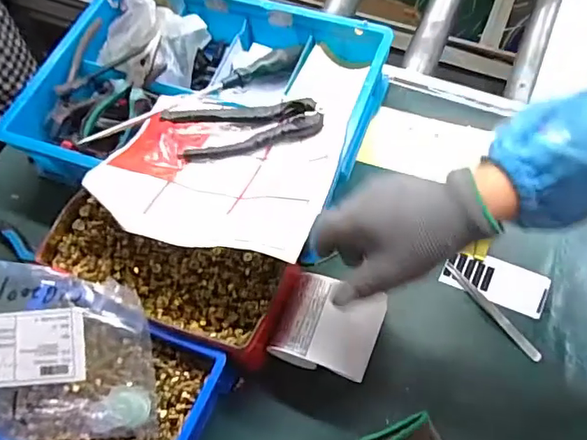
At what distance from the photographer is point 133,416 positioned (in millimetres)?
446

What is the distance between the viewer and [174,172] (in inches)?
21.00

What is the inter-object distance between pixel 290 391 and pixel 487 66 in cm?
77.4

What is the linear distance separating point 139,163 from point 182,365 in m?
0.21

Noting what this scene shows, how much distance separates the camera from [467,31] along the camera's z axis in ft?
5.66

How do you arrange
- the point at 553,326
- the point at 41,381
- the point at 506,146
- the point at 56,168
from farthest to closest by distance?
the point at 56,168, the point at 553,326, the point at 41,381, the point at 506,146

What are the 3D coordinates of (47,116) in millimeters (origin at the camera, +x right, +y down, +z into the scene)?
(-280, -118, 612)

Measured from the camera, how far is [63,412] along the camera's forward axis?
46.3 centimetres

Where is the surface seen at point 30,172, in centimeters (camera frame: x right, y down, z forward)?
(-31.6, -5.8, 64.7)

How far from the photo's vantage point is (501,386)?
0.48 meters

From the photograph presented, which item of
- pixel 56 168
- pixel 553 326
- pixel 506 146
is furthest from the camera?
pixel 56 168

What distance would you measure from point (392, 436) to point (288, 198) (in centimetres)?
23.2

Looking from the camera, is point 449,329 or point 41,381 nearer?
point 41,381

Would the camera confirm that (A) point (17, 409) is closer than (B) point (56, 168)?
Yes

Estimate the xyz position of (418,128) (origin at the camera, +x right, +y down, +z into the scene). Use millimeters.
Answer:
(152, -112, 620)

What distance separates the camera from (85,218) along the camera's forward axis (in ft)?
1.81

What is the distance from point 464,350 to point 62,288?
37.2cm

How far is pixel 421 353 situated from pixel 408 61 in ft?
1.37

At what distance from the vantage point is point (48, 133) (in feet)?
2.05

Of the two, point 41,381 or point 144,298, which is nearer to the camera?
point 41,381

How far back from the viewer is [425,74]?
68.1 cm

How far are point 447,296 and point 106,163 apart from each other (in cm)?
37.0

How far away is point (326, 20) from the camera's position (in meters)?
0.60
